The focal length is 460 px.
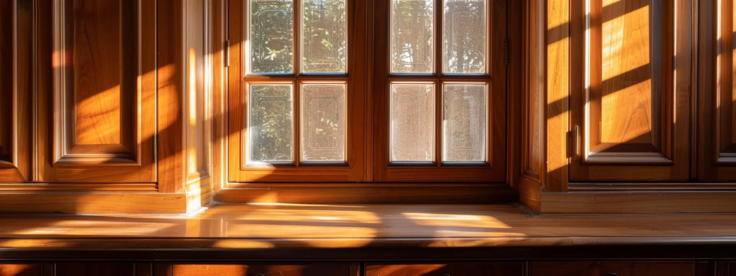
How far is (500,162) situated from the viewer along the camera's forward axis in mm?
1859

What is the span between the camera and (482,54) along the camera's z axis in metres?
1.86

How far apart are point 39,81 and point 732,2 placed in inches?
94.5

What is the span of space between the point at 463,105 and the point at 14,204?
167cm

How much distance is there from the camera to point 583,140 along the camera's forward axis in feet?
5.21

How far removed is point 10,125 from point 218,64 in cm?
73

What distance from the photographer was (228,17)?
1.84 metres

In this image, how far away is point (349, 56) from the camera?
5.99ft

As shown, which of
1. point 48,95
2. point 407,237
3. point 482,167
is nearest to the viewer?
point 407,237

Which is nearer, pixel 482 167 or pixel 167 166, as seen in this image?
pixel 167 166

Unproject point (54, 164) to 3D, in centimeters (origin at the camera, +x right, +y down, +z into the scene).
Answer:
(-108, 9, 158)

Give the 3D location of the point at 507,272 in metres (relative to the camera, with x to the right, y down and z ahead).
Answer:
(0.40, 0.39, 1.32)

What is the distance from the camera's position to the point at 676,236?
129 cm

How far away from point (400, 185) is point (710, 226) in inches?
40.2

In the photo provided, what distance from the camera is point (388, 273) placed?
1.31 meters

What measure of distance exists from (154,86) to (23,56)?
0.46 metres

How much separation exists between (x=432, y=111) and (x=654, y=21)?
2.74 feet

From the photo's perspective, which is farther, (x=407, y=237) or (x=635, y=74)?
(x=635, y=74)

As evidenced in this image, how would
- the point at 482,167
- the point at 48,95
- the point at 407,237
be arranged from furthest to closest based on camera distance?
the point at 482,167 > the point at 48,95 > the point at 407,237

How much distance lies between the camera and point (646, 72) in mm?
1596

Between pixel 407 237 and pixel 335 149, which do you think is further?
pixel 335 149

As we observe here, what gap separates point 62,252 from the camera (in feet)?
4.23

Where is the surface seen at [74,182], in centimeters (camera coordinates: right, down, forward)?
(-102, 15, 159)
